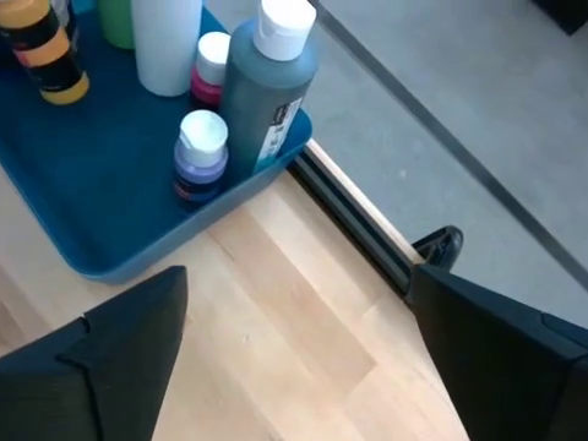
A vertical line sweeps across the photo from right to left. Which does it reach last, the tall grey bottle at x=271, y=60 or the yellow-ochre bottle at x=45, y=38?
=> The yellow-ochre bottle
Keeping the yellow-ochre bottle at x=45, y=38 visible while masking the tall grey bottle at x=271, y=60, from which side of the image should a card slide in: right or left?
=> Right
If the robot grabbed at the view's centre and missed the small purple bottle at x=201, y=146, which way should the next attempt move, right or left?
=> Left
